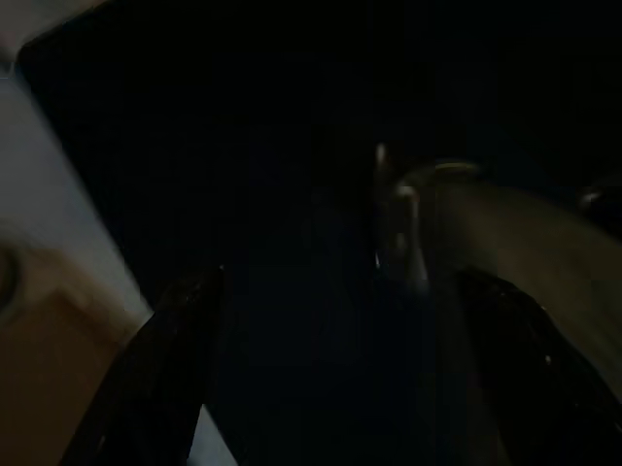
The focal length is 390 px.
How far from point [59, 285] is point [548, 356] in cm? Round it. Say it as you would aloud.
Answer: Ninety-two centimetres.
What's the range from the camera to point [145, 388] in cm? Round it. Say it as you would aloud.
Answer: Six centimetres.
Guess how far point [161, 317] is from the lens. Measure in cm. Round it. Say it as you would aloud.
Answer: Eight centimetres.
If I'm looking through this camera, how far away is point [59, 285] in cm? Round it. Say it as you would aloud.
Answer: Seventy-nine centimetres.
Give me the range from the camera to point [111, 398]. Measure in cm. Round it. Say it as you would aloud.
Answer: Six centimetres.
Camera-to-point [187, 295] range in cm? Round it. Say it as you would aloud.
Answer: Nine centimetres.
